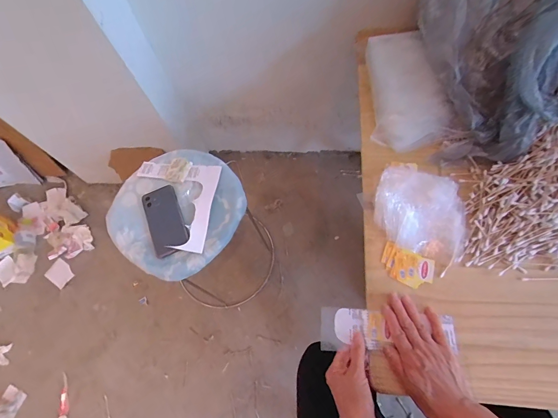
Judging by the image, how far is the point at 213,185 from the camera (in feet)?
2.35

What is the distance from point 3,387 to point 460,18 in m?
1.52

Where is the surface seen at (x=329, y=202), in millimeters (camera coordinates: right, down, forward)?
(190, -24, 1170)

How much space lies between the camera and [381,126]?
612mm

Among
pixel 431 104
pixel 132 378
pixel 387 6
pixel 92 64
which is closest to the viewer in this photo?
pixel 431 104

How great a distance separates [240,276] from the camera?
1.06 m

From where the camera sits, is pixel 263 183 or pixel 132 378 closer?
pixel 132 378

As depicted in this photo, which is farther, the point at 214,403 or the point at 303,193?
the point at 303,193

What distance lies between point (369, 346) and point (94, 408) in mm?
914

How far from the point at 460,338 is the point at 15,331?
1.32m

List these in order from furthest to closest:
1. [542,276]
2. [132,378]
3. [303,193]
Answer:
[303,193]
[132,378]
[542,276]

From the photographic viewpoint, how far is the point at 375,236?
539 mm

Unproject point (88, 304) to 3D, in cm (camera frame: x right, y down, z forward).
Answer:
(-65.6, 33.0, 106.6)

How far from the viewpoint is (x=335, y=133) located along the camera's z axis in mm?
1116

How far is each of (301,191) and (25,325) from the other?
1.06m

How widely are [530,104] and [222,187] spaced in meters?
0.58

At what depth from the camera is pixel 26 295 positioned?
1.10 m

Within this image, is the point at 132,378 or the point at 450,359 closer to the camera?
the point at 450,359

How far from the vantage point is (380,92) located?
63.5cm

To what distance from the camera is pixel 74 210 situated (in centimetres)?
117.9

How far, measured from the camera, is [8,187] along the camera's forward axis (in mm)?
1239

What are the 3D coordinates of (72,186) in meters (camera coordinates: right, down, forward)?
(-0.869, -0.095, 1.301)

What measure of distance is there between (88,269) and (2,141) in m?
0.57
